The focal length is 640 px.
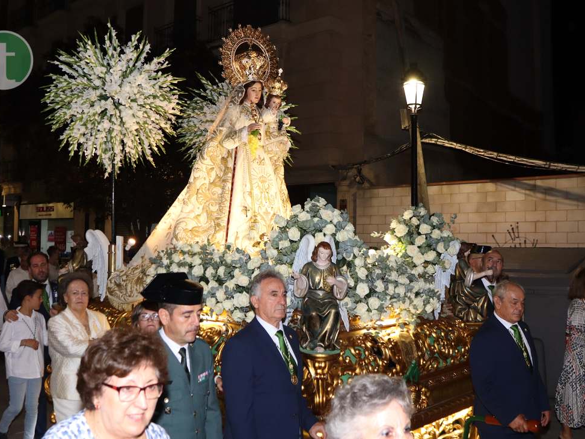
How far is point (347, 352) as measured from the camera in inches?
189

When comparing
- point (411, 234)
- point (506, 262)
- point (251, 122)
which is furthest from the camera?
point (506, 262)

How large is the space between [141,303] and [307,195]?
14.1 meters

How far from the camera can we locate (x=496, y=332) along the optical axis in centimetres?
429

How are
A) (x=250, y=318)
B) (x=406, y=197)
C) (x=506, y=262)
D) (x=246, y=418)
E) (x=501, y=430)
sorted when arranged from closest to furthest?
(x=246, y=418)
(x=501, y=430)
(x=250, y=318)
(x=506, y=262)
(x=406, y=197)

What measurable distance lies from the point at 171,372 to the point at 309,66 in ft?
50.3

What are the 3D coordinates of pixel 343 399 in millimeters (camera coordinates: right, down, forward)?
(200, 700, 2481)

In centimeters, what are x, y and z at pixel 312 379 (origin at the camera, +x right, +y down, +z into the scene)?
(14, 114, 453)

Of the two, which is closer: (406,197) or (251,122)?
(251,122)

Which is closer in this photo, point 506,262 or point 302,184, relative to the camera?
point 506,262

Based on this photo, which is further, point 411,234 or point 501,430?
point 411,234

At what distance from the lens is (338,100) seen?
17.6 m

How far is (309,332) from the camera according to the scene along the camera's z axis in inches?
185

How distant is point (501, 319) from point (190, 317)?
87.0 inches

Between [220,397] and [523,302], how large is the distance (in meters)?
2.31

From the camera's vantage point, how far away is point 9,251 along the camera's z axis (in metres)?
15.9

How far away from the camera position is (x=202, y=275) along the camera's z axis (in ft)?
18.8

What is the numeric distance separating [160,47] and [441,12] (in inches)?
367

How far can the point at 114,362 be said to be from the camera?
2392 millimetres

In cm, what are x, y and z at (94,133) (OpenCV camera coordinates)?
(-250, -108, 809)

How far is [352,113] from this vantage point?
17.6 metres

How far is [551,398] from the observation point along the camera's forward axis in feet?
27.3

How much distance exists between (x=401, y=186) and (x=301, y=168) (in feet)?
11.5
